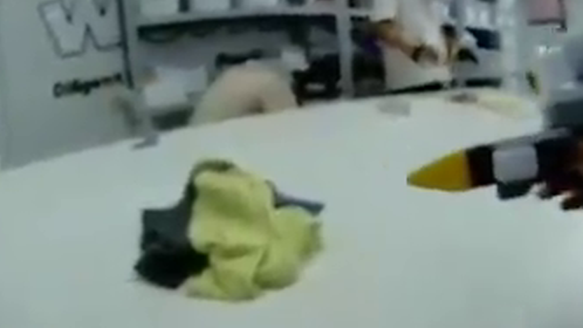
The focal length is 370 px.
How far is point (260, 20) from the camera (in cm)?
286.4
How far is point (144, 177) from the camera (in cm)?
75.0
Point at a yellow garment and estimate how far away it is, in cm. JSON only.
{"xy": [255, 243], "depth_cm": 38.7}
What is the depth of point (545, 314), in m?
0.257
